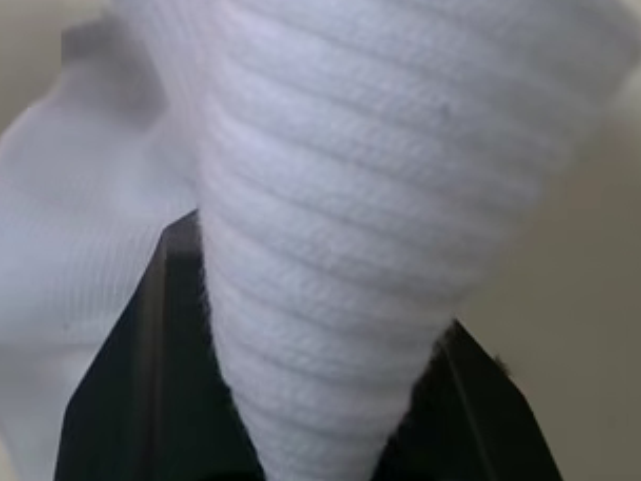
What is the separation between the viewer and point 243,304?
5.7 cm

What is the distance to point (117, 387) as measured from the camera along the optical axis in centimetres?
6.3

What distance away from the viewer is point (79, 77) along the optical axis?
0.13 meters

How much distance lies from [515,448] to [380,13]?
34mm

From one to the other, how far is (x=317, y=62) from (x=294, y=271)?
1.4 cm

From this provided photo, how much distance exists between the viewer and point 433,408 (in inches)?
2.60

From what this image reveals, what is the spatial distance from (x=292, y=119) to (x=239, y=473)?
0.079ft

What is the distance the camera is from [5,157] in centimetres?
12.6

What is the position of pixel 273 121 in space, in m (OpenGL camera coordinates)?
(-0.003, 0.008, -0.054)

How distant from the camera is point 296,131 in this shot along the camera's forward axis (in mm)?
54

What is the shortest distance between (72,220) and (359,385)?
0.07 m

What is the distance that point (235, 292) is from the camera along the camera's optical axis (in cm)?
5.7

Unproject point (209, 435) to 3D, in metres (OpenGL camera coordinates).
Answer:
(-0.008, -0.014, -0.059)

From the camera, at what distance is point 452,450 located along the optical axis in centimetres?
6.3

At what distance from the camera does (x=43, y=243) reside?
0.11 metres

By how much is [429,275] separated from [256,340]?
1.2 centimetres

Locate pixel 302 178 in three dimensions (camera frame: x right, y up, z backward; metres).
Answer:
(-0.001, 0.004, -0.054)
